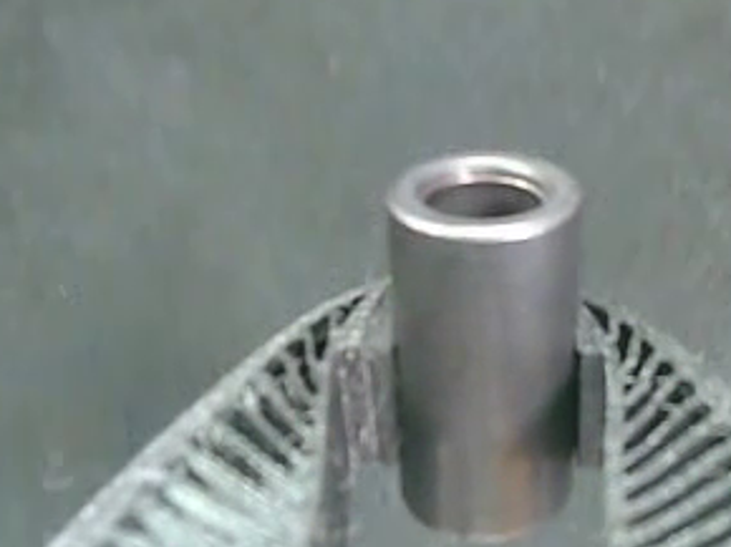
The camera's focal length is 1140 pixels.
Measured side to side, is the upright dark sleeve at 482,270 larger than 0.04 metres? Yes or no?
no
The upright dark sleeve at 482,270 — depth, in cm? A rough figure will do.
~11 centimetres
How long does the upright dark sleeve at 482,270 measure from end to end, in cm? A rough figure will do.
~4 centimetres
